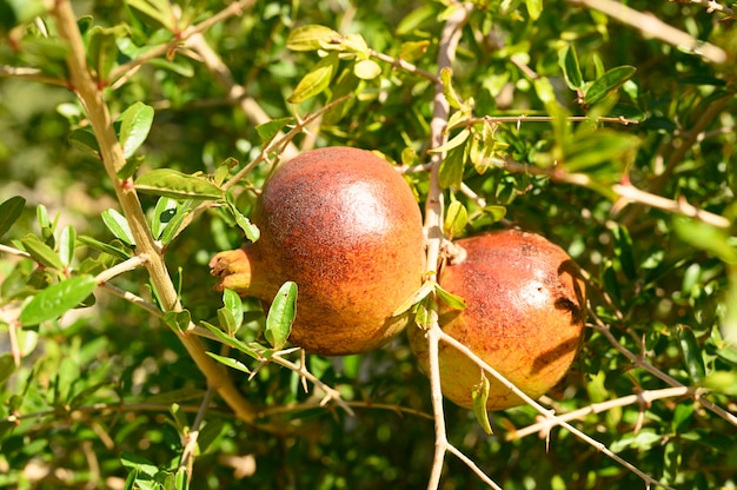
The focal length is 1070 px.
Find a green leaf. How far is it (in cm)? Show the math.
Location: (177, 185)
Opposite edges: (135, 179), (223, 192)
Size in the image = √((223 − 135)² + (192 − 179)²) = 89 px
Real size ≈ 2.9 cm
Distance = focal length × real size / size in the image = 1070 × 2.9 / 89 = 34.9 cm
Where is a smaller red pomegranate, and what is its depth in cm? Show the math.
Location: (508, 317)
Opposite edges: (470, 406), (540, 237)
Size in the image = √((540 − 470)² + (406 − 237)²) = 183 px
Real size ≈ 7.0 cm
Distance = focal length × real size / size in the image = 1070 × 7.0 / 183 = 40.9 cm
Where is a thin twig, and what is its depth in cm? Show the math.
Location: (599, 408)
Opposite edges: (505, 436), (696, 389)
Size in the image = √((696 − 505)² + (436 − 389)²) = 197 px
Real size ≈ 7.3 cm
Distance = focal length × real size / size in the image = 1070 × 7.3 / 197 = 39.6 cm
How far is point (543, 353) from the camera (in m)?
0.403
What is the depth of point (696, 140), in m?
0.485
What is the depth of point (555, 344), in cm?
40.4
